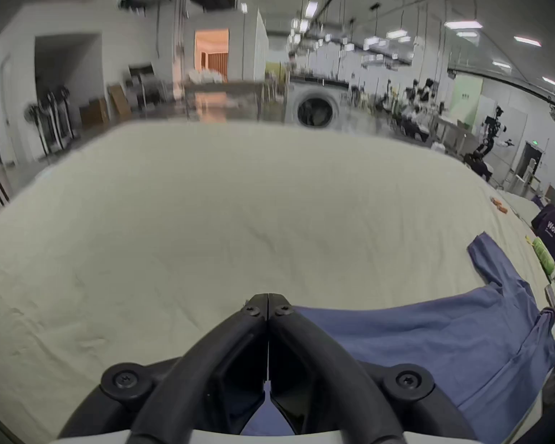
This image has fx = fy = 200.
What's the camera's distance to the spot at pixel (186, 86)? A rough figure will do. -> 5 ft
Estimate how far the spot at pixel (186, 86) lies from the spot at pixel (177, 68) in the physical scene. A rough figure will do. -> 17 ft
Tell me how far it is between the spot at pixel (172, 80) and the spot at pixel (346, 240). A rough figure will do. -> 22 ft
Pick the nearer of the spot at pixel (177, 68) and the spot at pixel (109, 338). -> the spot at pixel (109, 338)
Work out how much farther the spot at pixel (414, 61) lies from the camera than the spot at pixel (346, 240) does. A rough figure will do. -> 13 ft
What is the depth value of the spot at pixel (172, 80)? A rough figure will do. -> 15 ft
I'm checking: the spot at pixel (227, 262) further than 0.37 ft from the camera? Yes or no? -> yes
